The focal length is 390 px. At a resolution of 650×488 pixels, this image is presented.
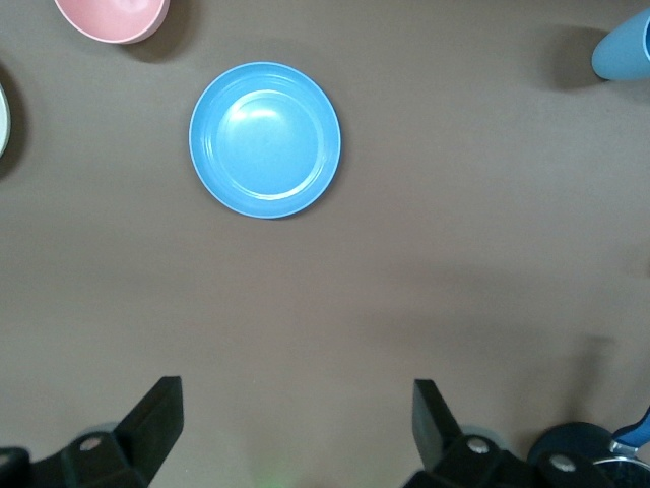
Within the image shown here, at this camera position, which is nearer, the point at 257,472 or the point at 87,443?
the point at 87,443

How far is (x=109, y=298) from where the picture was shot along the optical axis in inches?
23.30

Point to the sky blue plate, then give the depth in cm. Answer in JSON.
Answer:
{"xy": [265, 140], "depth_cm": 53.3}

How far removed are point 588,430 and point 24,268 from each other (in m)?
0.896

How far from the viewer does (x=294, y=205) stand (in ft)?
1.771

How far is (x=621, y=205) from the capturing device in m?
0.548

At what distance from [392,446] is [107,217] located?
1.867 feet

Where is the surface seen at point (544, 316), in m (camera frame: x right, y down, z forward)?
(0.326, 0.107, 0.586)

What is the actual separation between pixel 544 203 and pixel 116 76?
613 millimetres

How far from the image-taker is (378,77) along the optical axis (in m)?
0.517

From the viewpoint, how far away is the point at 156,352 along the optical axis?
610mm

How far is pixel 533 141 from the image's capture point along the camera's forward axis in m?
0.531

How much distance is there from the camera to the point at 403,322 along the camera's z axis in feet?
1.940

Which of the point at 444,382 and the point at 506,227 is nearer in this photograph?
the point at 506,227

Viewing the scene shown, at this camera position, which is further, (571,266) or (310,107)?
(571,266)

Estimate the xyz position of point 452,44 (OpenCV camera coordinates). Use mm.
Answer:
(162, -262, 507)

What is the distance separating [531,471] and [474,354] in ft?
1.774

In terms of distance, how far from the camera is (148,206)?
56.0cm
